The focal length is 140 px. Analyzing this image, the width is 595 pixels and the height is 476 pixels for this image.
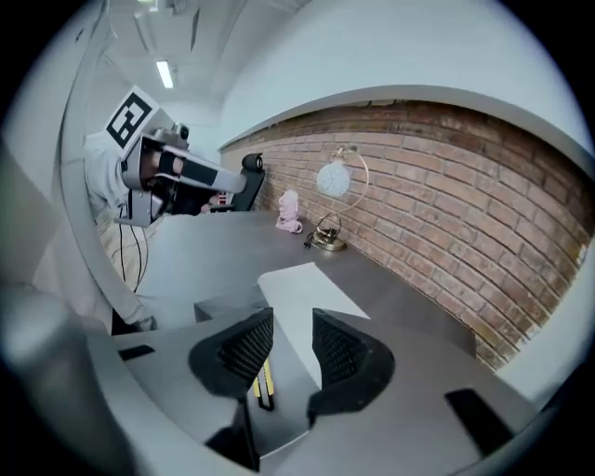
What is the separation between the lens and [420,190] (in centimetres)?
39.0

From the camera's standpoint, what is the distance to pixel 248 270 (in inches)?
15.50

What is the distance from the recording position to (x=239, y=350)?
64 millimetres

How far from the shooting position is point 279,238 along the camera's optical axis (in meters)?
0.60

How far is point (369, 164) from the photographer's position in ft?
1.74

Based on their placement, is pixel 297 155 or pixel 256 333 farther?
pixel 297 155

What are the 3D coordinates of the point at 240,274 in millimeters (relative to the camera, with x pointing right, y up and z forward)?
(-152, -94, 370)

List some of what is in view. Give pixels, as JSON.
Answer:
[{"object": "utility knife", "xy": [264, 385]}]

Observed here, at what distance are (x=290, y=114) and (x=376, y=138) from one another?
641 millimetres

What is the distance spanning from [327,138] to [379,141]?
12.27 inches

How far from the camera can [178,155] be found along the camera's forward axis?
0.11m

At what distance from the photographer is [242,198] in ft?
4.06

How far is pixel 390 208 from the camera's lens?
19.56 inches

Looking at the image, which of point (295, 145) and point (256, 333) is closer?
point (256, 333)

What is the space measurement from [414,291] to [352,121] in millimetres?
800

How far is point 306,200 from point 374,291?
672 mm

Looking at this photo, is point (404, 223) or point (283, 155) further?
point (283, 155)

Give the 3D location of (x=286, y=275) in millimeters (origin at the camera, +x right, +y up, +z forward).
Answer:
(-17, -71, 282)
